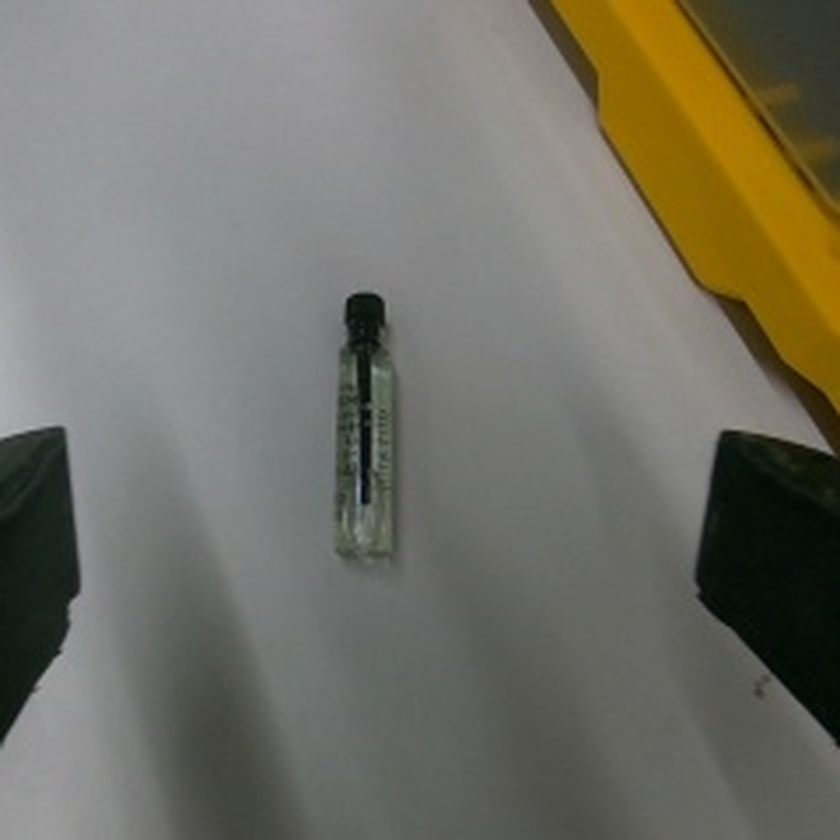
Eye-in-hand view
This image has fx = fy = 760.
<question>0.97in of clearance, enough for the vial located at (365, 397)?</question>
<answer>yes</answer>
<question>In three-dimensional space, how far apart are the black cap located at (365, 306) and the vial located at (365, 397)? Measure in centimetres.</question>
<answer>The distance is about 1.9cm.</answer>
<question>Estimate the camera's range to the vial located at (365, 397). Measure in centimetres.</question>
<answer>Looks like 14.5cm.</answer>
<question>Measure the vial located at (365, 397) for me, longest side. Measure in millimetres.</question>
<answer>I make the vial located at (365, 397) about 52mm.</answer>
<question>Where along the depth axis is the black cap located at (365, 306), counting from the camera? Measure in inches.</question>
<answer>The depth is 5.9in.</answer>
